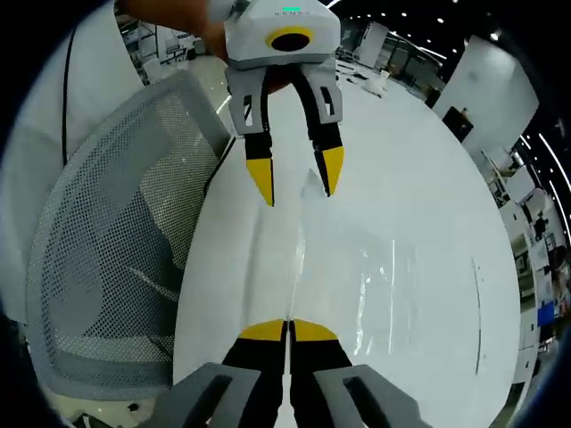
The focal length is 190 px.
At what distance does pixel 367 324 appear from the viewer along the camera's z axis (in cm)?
20.0

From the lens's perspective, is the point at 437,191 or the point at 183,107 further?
the point at 437,191

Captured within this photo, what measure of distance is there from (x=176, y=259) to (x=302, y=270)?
16.8cm

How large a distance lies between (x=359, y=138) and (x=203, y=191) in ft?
1.149

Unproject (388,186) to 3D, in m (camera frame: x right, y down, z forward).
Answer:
(0.196, -0.081, 0.318)

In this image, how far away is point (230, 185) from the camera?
0.862 feet

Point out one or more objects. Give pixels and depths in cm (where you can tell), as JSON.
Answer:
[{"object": "chair", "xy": [116, 241]}, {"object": "bag", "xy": [357, 267], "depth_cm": 23.3}]

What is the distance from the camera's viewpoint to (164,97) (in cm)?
18.3

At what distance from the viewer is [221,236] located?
0.225m

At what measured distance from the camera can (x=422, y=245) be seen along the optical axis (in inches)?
10.59

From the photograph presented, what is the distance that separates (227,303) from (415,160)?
0.533 meters

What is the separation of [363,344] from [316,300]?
87 mm

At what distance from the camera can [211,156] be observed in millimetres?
288

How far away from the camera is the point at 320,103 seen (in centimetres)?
12.8

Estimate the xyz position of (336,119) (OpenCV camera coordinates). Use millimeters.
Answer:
(43, -94, 137)

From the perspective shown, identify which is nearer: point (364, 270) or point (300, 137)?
point (364, 270)

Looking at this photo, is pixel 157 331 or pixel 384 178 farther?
pixel 384 178

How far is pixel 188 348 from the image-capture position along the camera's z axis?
6.21 inches
